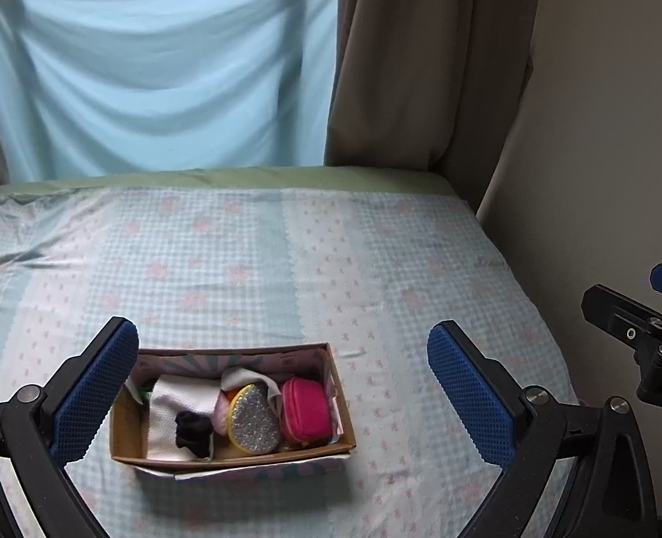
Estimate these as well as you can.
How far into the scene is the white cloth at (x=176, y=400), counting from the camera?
The camera is 43.4 cm from the white cloth at (x=176, y=400).
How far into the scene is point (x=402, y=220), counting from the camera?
The camera is 86.5 cm from point (x=402, y=220).
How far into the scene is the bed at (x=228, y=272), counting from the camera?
The camera is 68.2 cm from the bed at (x=228, y=272).
